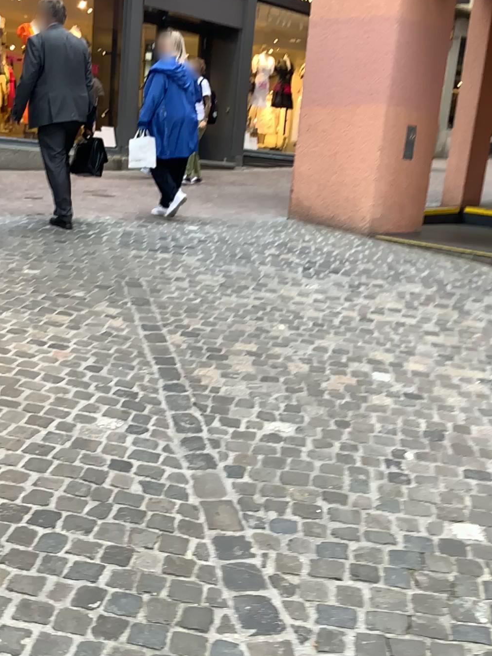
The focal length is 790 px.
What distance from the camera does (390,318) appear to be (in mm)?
4816

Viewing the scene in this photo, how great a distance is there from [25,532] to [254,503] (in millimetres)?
754

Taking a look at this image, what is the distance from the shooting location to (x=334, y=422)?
3.31m

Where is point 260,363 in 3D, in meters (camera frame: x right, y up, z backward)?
(0.08, -0.17, -3.92)

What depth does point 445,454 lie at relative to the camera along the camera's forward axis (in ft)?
10.1

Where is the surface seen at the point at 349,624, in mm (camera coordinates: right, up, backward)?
(279, -799, -2100)

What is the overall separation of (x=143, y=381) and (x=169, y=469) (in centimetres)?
81

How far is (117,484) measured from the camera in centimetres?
266

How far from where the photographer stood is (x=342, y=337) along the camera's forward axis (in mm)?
4403

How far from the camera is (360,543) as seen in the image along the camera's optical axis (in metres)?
2.47

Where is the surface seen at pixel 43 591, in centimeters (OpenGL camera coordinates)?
(-54, -70, -209)

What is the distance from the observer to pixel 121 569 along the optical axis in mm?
2223

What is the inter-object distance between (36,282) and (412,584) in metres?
3.30

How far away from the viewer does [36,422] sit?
301 cm

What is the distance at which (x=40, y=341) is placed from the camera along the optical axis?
12.6 feet
